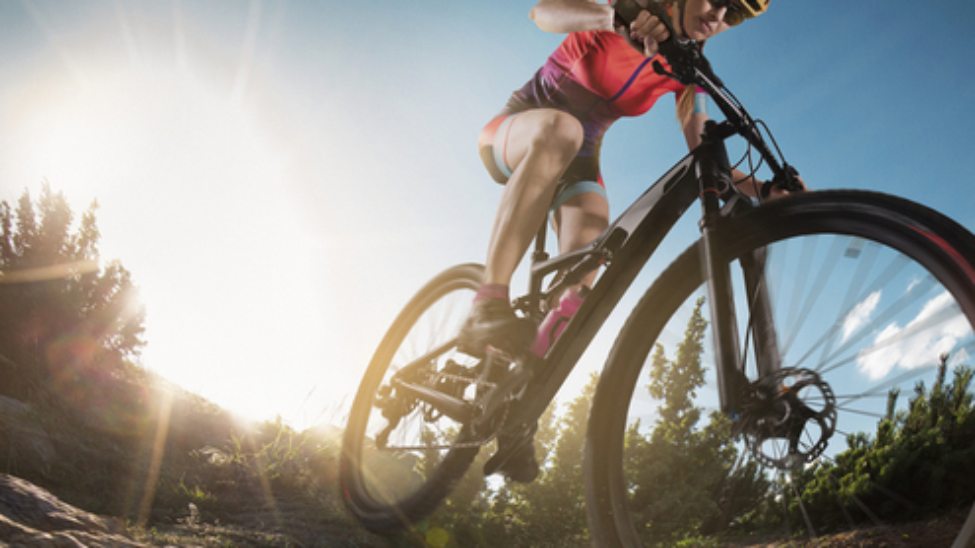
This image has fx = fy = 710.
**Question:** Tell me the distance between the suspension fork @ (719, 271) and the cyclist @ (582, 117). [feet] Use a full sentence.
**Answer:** A straight line from the suspension fork @ (719, 271) to the cyclist @ (582, 117) would be 2.4 ft long.

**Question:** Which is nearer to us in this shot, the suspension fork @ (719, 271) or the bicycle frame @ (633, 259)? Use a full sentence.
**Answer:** In the depth comparison of the suspension fork @ (719, 271) and the bicycle frame @ (633, 259), the closer one is the suspension fork.

